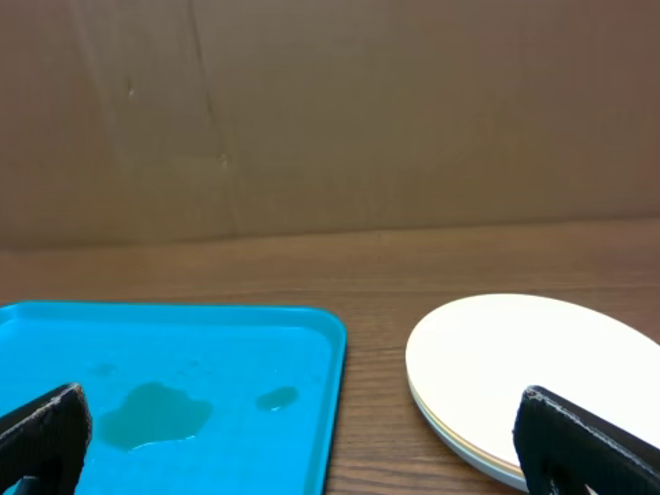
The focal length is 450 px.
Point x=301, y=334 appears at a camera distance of 41.9 cm.
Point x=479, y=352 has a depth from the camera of 36.5 cm.
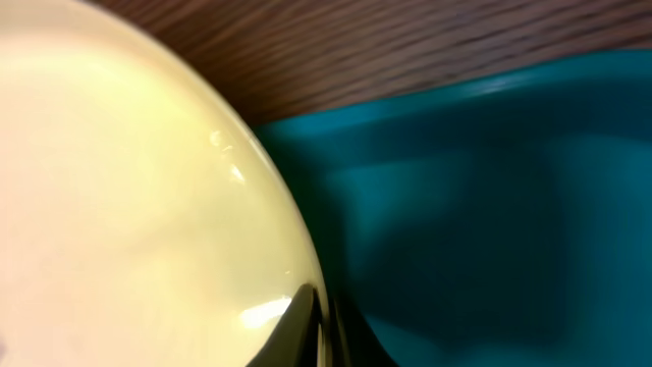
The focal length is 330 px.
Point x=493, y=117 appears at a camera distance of 8.2 cm.
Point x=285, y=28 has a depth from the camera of 10.4 cm.
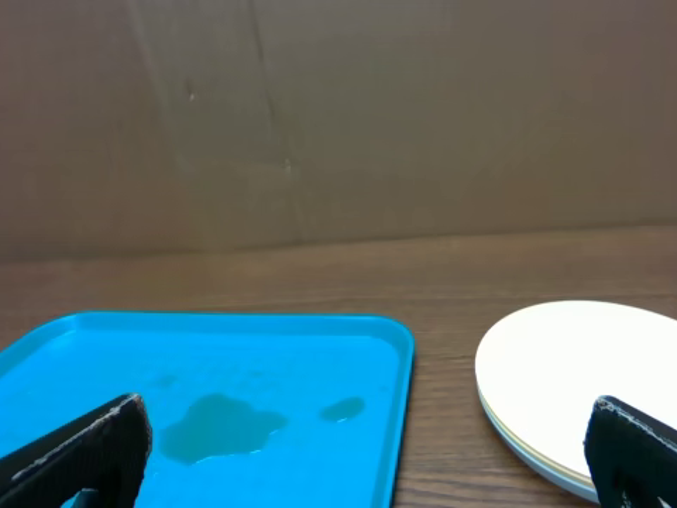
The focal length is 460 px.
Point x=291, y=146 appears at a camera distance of 59.6 cm.
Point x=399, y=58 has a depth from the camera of 52.1 cm.
